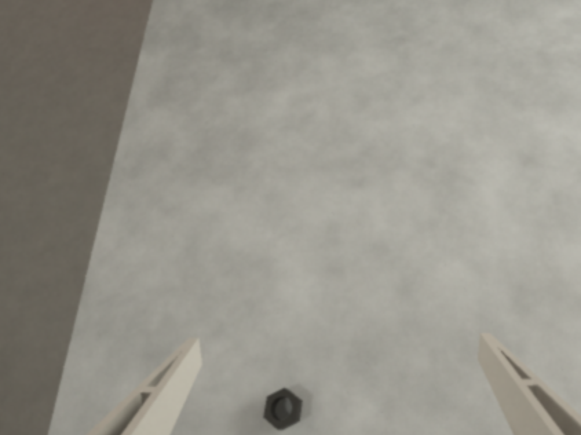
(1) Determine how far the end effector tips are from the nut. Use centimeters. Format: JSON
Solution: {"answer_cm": 20.0}
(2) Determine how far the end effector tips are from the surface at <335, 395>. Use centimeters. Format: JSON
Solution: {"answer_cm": 19.7}
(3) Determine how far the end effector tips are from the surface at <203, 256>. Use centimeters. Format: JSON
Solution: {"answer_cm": 28.4}
